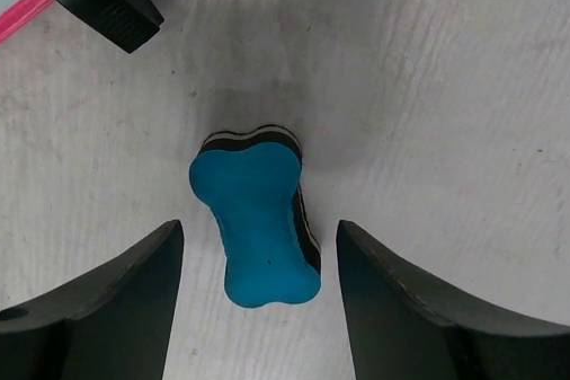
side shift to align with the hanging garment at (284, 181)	No hanging garment visible.
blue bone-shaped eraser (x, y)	(251, 199)
